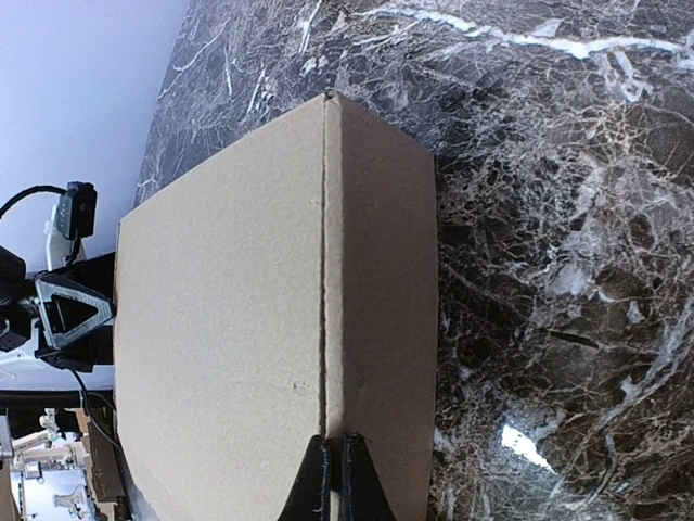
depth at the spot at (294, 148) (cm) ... 11.6
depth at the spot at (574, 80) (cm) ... 10.2
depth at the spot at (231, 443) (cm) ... 12.7
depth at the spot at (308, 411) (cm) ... 10.0
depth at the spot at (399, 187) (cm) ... 12.4
